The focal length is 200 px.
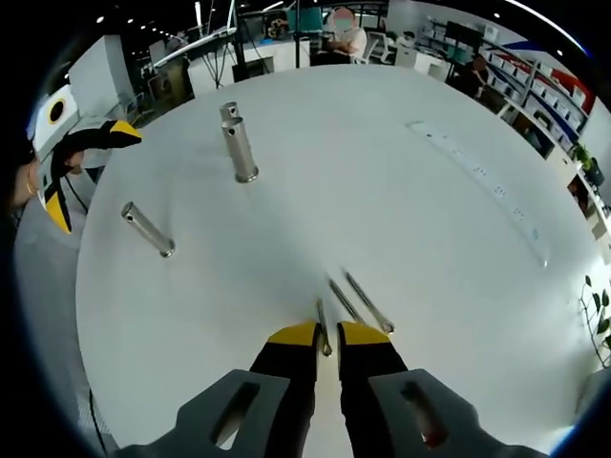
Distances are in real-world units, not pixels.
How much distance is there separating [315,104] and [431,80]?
626 mm

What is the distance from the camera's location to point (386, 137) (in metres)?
0.239

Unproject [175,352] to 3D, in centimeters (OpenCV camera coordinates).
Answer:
(-10.9, 9.2, 10.5)

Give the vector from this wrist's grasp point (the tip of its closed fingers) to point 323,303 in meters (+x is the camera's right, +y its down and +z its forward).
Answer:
(0.000, -0.013, 0.006)

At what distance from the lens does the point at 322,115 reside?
0.268 metres

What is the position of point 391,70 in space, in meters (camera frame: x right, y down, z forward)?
(0.275, -0.603, 0.531)

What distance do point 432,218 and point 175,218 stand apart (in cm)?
25.5

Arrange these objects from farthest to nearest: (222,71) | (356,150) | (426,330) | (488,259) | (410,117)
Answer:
(222,71)
(410,117)
(356,150)
(488,259)
(426,330)

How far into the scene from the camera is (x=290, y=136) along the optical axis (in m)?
0.235

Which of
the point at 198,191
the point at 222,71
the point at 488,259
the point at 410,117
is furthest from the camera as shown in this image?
the point at 222,71

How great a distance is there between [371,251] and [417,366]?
96mm

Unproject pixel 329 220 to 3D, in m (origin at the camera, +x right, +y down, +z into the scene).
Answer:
(0.010, -0.010, 0.167)

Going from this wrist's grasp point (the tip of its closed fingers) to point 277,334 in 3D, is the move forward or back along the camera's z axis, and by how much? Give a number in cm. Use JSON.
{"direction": "back", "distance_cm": 3.1}

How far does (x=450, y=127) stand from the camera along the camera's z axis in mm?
284

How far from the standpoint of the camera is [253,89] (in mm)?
362

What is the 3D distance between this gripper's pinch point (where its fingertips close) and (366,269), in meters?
0.050

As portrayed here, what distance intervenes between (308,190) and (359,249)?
0.073 metres

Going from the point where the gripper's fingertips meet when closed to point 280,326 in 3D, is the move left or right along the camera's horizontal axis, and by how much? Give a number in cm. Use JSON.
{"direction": "left", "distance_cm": 2.9}

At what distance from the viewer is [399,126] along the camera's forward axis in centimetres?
26.1

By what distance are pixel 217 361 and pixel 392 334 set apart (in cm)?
12.3

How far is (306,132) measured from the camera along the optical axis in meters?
0.241

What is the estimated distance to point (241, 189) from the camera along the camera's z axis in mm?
187

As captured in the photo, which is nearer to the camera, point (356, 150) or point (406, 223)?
point (406, 223)

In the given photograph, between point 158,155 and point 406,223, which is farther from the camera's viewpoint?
point 158,155

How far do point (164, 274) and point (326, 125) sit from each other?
0.263m

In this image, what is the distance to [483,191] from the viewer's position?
19.5 cm
